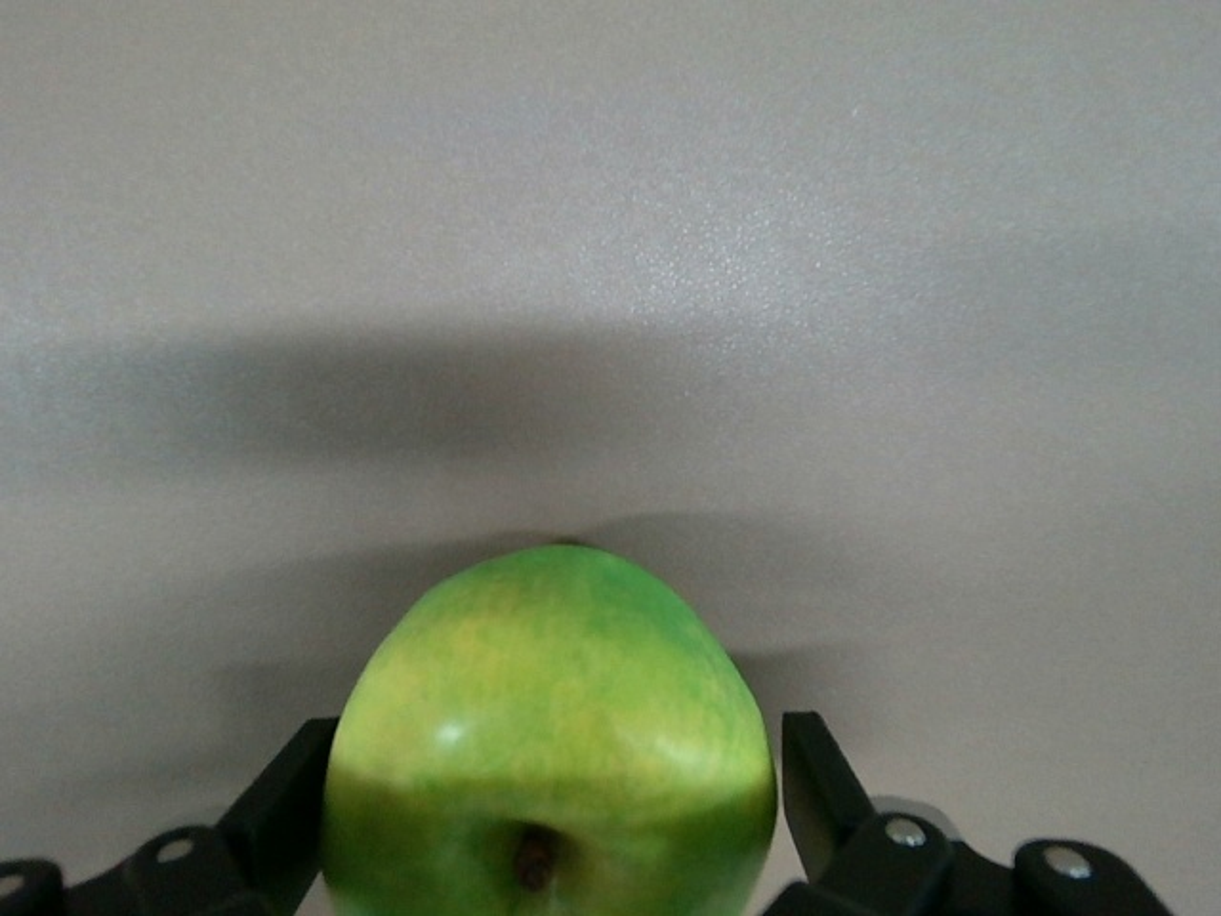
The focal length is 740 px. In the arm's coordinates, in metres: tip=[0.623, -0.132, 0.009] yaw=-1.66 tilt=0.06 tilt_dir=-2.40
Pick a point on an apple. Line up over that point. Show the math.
Apple: at (554, 749)
Spot straight below the gripper: (566, 729)
Offset right in the image ≈ 0.000 m
Offset up in the image ≈ 0.025 m (measured parallel to the ground, though from here the point appears below the landing spot)
Image right, in the arm's axes = (cos(yaw), sin(yaw)) = (cos(-1.66), sin(-1.66)) = (-0.089, -0.996)
Image up, in the arm's axes = (-sin(yaw), cos(yaw)) = (0.996, -0.089)
Move = offset right × image right + offset up × image up = 0.000 × (-0.089, -0.996) + 0.025 × (0.996, -0.089) = (0.025, -0.002) m
Goal = tip + move = (0.623, -0.132) + (0.025, -0.002) = (0.648, -0.134) m
Length of the move = √(0.025² + (-0.002)²) = 0.025 m
Lined up before the move (within 0.02 m)? 0.025 ≥ 0.02, so no
